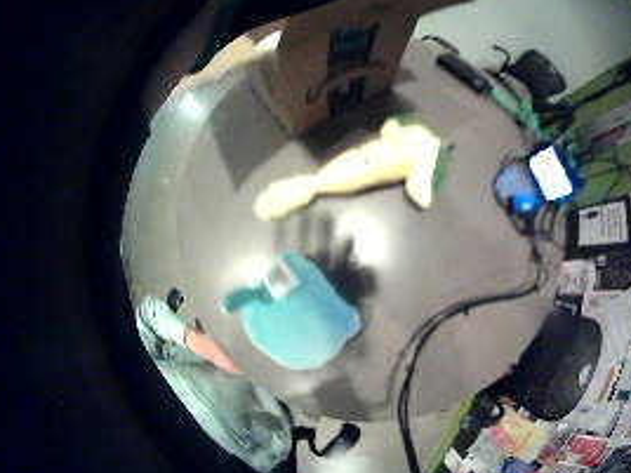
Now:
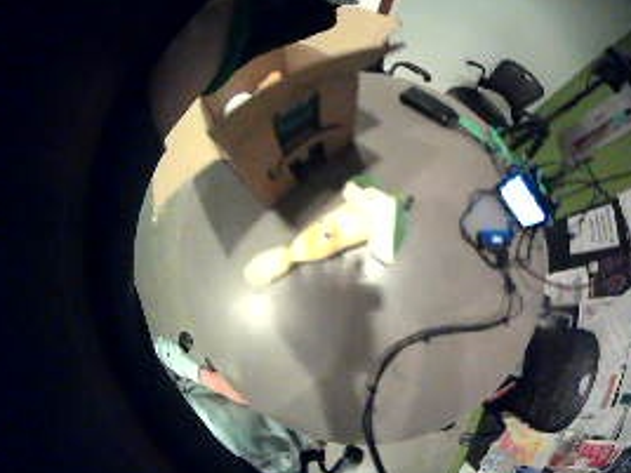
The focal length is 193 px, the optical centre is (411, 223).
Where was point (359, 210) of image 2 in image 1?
[401, 142]
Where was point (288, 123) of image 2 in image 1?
[342, 44]
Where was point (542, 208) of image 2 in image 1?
[571, 181]
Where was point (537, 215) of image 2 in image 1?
[564, 189]
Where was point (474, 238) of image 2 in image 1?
[505, 201]
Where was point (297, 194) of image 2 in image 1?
[325, 131]
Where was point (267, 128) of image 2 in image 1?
[324, 40]
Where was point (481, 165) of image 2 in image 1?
[513, 134]
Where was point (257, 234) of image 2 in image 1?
[277, 163]
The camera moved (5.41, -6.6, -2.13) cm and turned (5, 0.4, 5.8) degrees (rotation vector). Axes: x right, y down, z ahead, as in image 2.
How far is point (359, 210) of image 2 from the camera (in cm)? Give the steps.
Same point in image 1: (401, 142)
Lens distortion: small
With the camera's turn undone = (401, 142) rotated by (-5, -0.4, -5.8) degrees = (393, 163)
Disparity in y = 163 - 210 = -47 px
Pixels from centre = 163 - 223 = -60 px
Depth = (focal length * move down - pixels from centre * move ahead) / disparity = (193 * (-6.6) - (-60) * (-2.13)) / (-47) = (-1273.8 - 127.8) / (-47) = -1401.6 / (-47) = 29.8 cm
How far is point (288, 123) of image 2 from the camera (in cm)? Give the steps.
Same point in image 1: (342, 44)
Lens distortion: too large to triangulate
Estimated depth ≈ 19.4 cm
